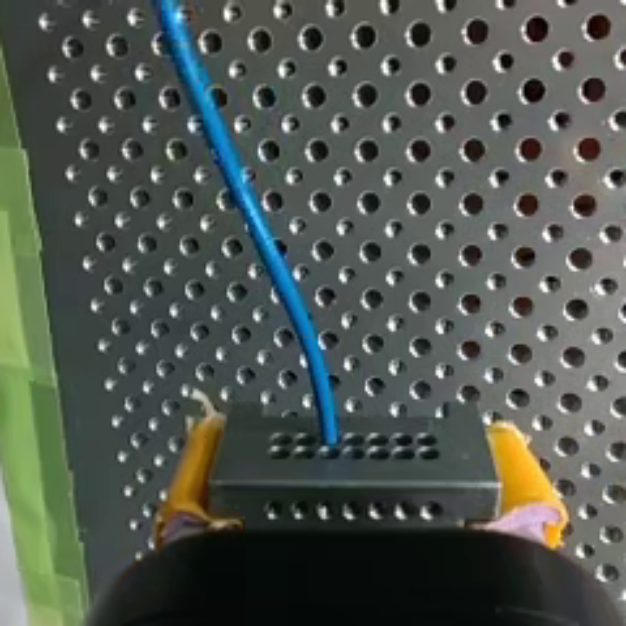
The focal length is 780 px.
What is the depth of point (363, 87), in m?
0.293
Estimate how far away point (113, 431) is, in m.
0.389
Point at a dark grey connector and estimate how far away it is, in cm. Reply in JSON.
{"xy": [353, 460], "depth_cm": 12.2}
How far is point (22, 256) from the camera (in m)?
0.363
